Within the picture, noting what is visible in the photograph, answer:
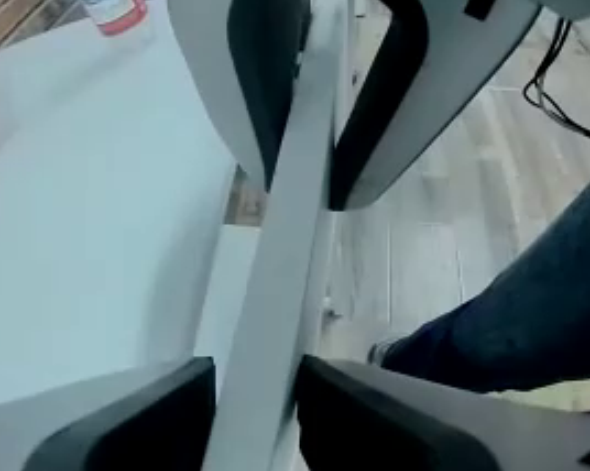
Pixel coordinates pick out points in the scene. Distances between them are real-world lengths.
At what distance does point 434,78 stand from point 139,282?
0.20 meters

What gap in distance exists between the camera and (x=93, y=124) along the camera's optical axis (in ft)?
0.91

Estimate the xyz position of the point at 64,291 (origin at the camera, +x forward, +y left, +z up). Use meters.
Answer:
(0.204, 0.161, -0.044)

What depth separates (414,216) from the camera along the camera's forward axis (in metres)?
1.02

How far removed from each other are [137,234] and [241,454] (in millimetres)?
176

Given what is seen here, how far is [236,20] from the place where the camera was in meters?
0.09

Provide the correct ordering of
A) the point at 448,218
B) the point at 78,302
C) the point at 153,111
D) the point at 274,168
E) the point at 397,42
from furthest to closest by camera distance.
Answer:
the point at 448,218, the point at 153,111, the point at 78,302, the point at 274,168, the point at 397,42

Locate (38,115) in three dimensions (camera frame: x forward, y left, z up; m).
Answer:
(0.305, 0.297, 0.135)

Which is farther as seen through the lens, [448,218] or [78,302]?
[448,218]

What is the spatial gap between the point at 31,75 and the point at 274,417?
1.757 ft

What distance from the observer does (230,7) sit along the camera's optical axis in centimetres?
8.4

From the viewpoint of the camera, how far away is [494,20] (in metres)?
0.07

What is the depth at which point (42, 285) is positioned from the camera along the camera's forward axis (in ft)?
0.68

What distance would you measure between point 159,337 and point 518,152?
50.66 inches

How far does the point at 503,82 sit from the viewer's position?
3.988ft

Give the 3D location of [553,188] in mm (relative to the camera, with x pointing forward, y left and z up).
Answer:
(983, -868, 136)

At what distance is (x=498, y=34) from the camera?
0.238 feet

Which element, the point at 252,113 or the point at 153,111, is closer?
the point at 252,113

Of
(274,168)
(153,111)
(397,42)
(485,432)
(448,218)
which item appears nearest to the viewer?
(485,432)

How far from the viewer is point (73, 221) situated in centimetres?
23.0

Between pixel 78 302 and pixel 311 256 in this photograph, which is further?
pixel 78 302

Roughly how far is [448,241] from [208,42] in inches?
39.51

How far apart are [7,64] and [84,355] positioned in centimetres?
56.4
